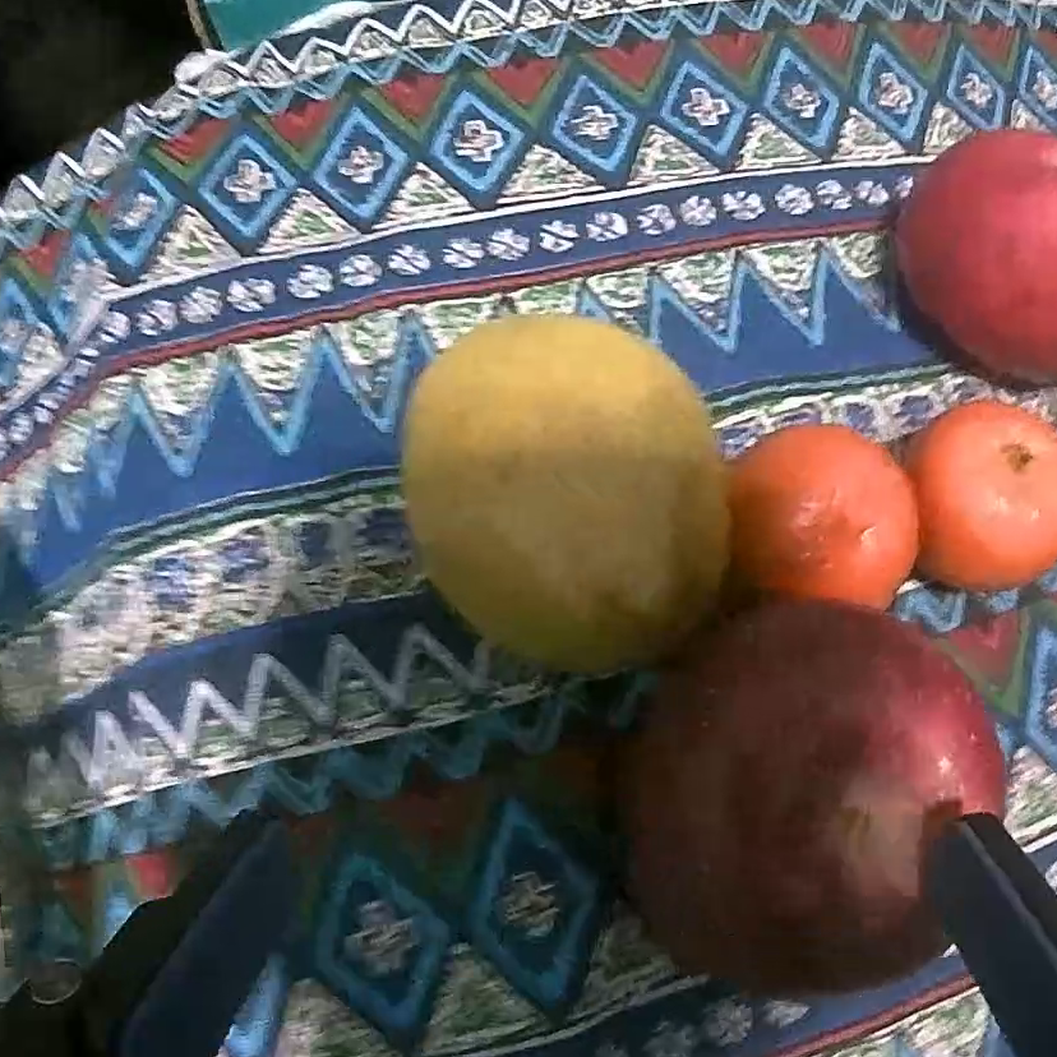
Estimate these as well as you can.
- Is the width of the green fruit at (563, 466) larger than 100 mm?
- No.
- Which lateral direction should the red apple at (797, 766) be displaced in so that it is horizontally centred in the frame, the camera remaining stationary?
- Left.
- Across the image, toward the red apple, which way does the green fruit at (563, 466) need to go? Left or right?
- Right.
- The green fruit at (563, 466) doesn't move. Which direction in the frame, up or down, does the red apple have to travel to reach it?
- Up.
